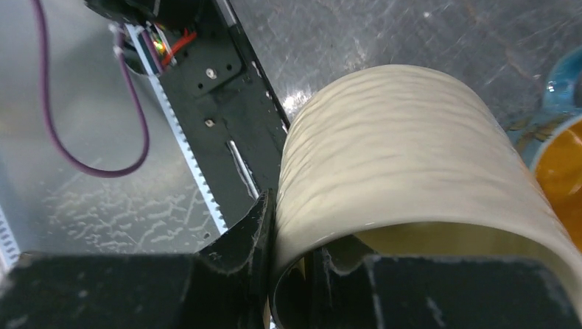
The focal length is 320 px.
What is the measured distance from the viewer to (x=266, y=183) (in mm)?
348

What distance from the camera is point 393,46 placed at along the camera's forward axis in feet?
0.966

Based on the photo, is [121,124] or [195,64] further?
[121,124]

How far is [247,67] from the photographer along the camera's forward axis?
341 millimetres

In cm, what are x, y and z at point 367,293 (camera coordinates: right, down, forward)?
(0.9, 1.5, 3.6)

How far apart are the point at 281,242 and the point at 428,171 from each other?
1.80 inches

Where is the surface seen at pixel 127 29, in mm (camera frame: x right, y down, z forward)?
(-197, -162, 380)

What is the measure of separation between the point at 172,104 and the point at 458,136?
340mm

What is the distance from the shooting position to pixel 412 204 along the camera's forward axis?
77 mm

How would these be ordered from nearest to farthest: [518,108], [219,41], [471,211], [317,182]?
[471,211]
[317,182]
[518,108]
[219,41]

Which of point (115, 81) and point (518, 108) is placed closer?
point (518, 108)

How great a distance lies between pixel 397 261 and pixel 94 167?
47.1cm

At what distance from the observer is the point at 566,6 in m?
0.251

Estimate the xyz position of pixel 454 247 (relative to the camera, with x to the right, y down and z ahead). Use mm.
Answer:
(73, 37, 142)

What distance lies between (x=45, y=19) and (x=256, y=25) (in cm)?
30.6

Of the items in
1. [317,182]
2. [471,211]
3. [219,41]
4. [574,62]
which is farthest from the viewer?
[219,41]

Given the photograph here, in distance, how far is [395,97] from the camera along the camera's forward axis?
11.1 cm

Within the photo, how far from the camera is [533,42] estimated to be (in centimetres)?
26.1

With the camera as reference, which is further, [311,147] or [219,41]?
[219,41]

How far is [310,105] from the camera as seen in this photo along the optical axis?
134mm

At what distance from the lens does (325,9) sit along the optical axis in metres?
0.309

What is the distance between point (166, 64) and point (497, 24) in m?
0.338

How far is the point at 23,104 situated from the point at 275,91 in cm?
38.1
